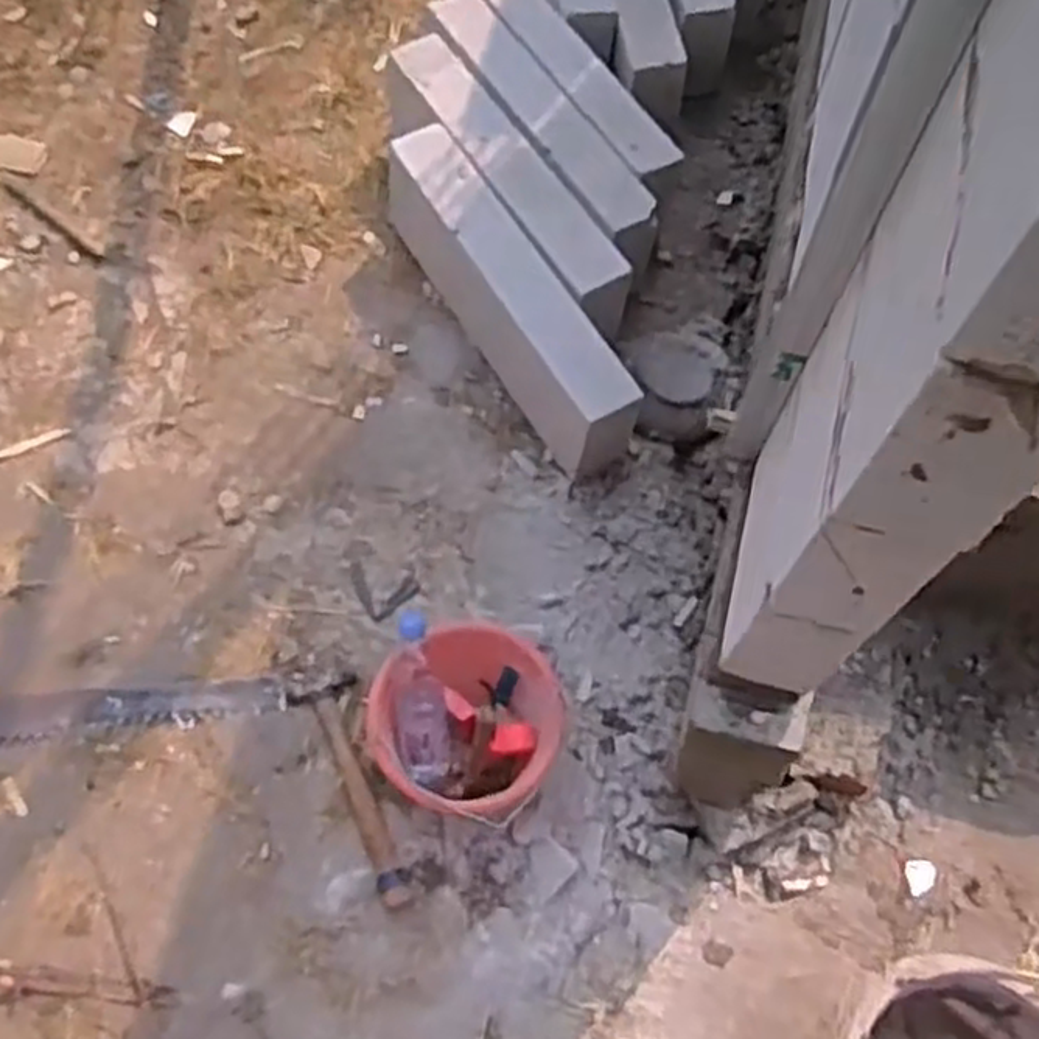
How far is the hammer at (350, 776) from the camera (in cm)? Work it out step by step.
Opposite edges: (329, 680), (391, 909)
Actual size across the view ≈ 31.4 cm
Size in the image = √((391 - 329)² + (909 - 680)²) = 237 px
Focal length ≈ 1060 px
Depth = focal length · actual size / size in the image = 1060 · 31.4 / 237 = 140.4 cm
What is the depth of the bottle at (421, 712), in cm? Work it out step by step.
Opposite edges: (404, 610), (431, 791)
Actual size across the view ≈ 23.4 cm
Size in the image = √((431 - 404)² + (791 - 610)²) = 183 px
Depth = focal length · actual size / size in the image = 1060 · 23.4 / 183 = 135.5 cm
